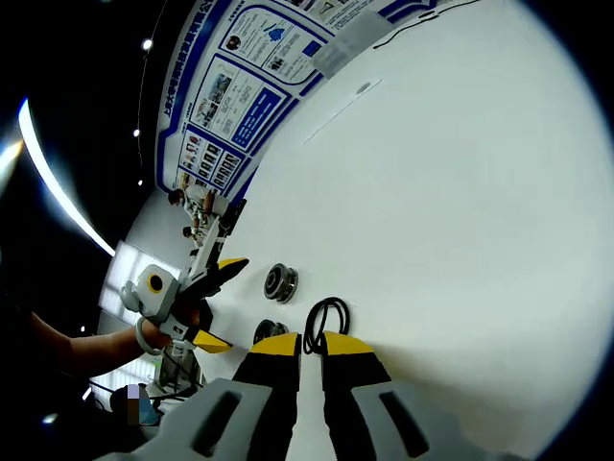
(1) Please tell me whether the surface at (x=297, y=120) or the surface at (x=230, y=97) is farther from the camera.
Solution: The surface at (x=230, y=97).
(2) What's the camera's distance to the surface at (x=162, y=234)? A rough figure will do.
Solution: 3561 mm.
(3) The surface at (x=162, y=234) and the surface at (x=230, y=97): distance? A rough figure will do.
Solution: 3254 mm.
(4) What's the z-distance of the surface at (x=347, y=103) from the camera? A rough figure will do.
Solution: 353 mm.
(5) How much more distant than the surface at (x=389, y=233) is the surface at (x=250, y=263)? A rough figure will do.
Solution: 220 mm.
(6) Has the surface at (x=397, y=163) got more than 220 mm of space between it and the camera?
Solution: No.
(7) What is the direct line distance between the surface at (x=397, y=163) and the surface at (x=250, y=263)? A rough figure will do.
Solution: 296 mm.
